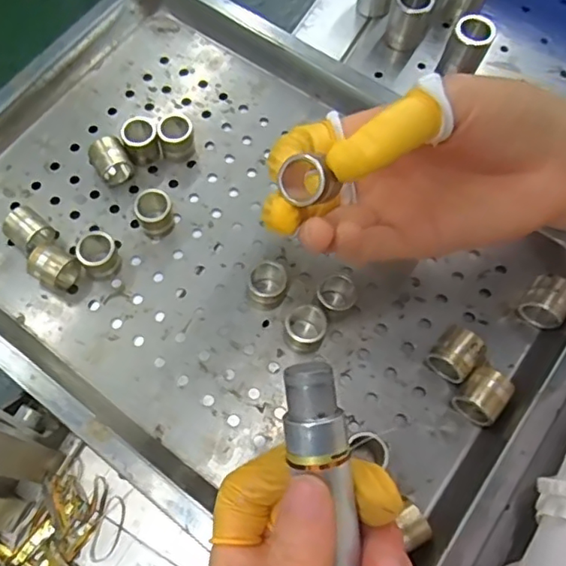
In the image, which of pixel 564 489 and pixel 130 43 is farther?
pixel 130 43

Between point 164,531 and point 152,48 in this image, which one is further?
point 152,48

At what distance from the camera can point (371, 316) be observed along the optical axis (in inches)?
11.99

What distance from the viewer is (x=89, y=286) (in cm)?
30.1

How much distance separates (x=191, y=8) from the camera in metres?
0.365

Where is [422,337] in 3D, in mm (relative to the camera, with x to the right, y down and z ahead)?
(70, 28, 302)

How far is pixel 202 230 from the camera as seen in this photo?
1.044 feet

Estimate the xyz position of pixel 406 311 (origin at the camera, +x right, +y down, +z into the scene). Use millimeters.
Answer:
(64, 15, 308)

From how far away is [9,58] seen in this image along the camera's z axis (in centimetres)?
37.2

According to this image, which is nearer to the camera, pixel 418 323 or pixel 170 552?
pixel 170 552

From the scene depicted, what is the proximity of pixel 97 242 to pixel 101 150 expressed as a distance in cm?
5.9

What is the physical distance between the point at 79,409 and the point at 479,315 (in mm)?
207

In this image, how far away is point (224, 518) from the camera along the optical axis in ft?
0.671

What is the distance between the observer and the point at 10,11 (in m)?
0.385

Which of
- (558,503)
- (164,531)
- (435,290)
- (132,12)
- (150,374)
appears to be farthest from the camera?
(132,12)

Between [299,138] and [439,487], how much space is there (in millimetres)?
172

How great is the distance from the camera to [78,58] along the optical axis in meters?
0.346

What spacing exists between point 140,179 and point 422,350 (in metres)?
0.182

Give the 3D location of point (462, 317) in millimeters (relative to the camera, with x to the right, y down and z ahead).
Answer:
(92, 18, 309)

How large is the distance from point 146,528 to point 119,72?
27.0 cm

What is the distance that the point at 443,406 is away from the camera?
0.288 m

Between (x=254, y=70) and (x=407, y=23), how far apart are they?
0.320 ft

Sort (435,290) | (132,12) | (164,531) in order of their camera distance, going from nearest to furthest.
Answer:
(164,531), (435,290), (132,12)
